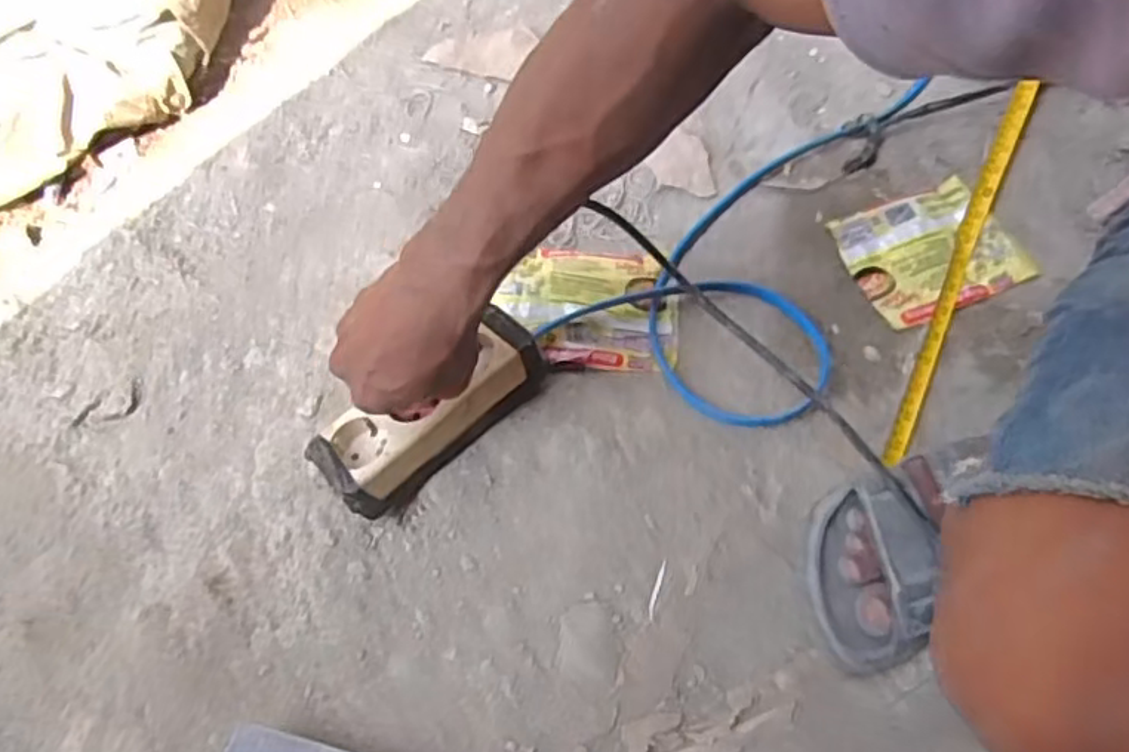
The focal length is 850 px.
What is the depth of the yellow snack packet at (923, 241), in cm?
70.7
